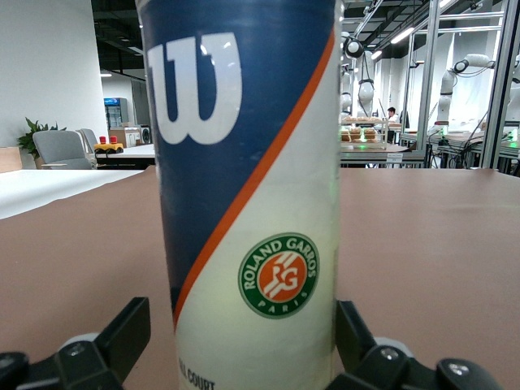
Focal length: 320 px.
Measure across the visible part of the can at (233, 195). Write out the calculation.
Real span ≈ 6.8 cm
Opposite edges: (160, 195), (338, 195)
Apparent span = 338 - 160 = 178 px
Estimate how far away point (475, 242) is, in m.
0.434
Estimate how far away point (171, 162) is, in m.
0.109
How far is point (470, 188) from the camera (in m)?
0.764
